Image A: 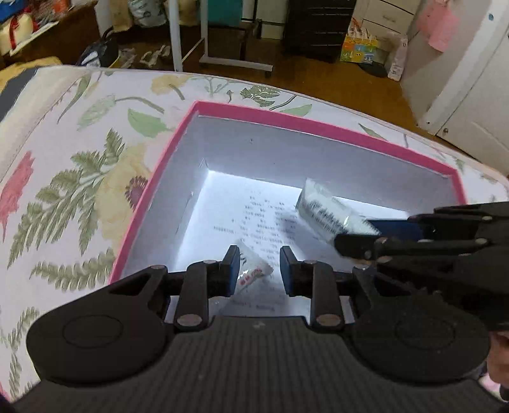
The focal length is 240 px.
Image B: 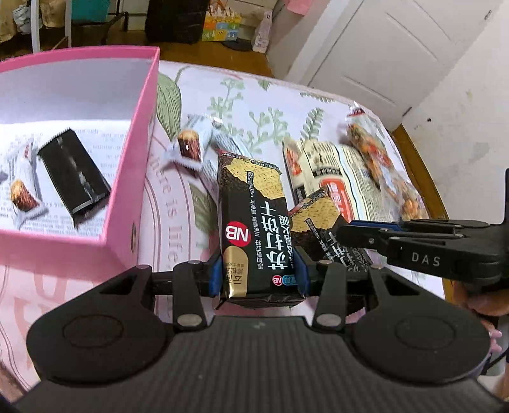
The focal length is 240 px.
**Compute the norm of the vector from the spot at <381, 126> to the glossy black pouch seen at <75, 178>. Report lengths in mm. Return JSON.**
{"estimate_mm": 635}

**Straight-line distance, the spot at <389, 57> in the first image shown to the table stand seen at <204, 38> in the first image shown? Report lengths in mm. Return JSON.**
{"estimate_mm": 1243}

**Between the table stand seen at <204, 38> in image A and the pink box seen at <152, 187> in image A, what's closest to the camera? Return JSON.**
{"estimate": "pink box"}

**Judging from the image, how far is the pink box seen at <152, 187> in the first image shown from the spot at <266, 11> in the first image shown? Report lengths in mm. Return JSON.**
{"estimate_mm": 1548}

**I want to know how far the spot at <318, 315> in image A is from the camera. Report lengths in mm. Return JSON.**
{"estimate_mm": 62}

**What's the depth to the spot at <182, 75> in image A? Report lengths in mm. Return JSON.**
{"estimate_mm": 390}

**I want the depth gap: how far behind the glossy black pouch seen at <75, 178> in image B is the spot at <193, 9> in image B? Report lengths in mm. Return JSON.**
{"estimate_mm": 836}

